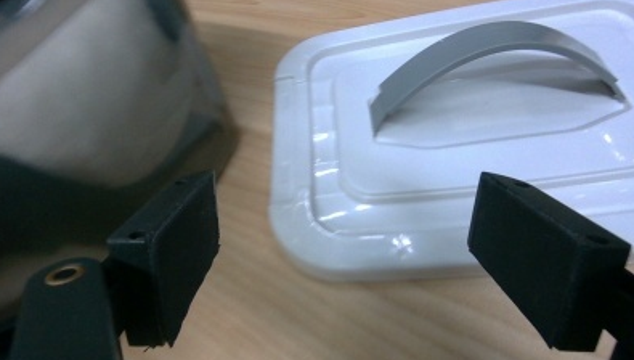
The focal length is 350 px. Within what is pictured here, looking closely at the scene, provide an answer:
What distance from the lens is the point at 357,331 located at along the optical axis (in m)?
0.154

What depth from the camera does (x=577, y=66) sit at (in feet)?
0.637

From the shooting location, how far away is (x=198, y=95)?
17.6 centimetres

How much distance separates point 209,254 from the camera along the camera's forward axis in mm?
93

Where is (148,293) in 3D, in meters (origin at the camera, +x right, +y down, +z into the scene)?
(-0.033, 0.022, 0.067)

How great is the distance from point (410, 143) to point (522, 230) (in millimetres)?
118

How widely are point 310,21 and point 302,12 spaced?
0.016 meters

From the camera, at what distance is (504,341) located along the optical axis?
0.467 ft

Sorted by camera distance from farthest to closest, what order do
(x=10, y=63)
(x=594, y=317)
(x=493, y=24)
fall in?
(x=493, y=24) → (x=10, y=63) → (x=594, y=317)

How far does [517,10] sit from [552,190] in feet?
0.453

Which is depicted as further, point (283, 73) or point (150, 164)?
point (283, 73)

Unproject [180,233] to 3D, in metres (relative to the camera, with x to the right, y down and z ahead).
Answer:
(-0.030, 0.012, 0.076)

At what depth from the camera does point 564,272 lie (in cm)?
7.0

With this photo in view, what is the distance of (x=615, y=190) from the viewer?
16.2cm

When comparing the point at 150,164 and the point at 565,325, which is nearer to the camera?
the point at 565,325

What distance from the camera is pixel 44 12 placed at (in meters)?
0.111

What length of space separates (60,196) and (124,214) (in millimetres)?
32

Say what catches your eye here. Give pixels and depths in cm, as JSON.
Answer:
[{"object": "lid", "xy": [467, 145], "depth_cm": 18.5}, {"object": "bin", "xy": [81, 87], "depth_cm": 12.4}]
